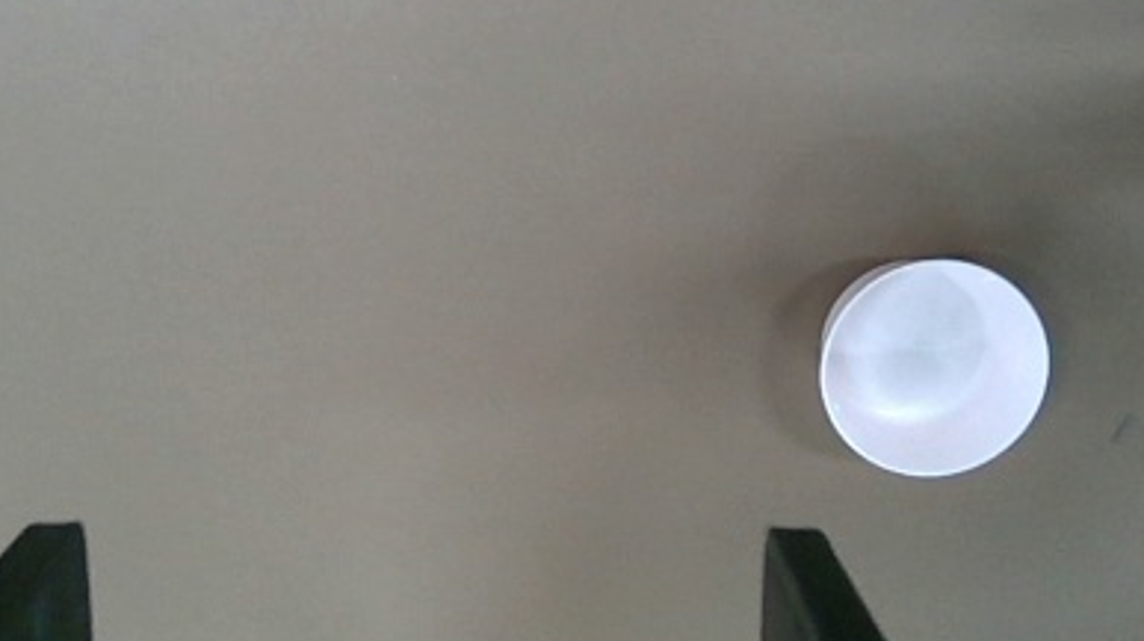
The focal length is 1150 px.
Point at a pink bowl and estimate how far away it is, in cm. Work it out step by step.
Pixel: (932, 370)
Edge pixels: (820, 367), (1050, 367)
Size in the image = 1050 - 820 = 230 px
Physical size ≈ 12.3 cm
Depth = focal length × physical size / size in the image = 1150 × 12.3 / 230 = 61.5 cm
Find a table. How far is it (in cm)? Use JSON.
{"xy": [427, 583], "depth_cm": 67.2}
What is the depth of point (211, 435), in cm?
66.1
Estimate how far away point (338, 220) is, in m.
0.637
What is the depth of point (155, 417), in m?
0.660
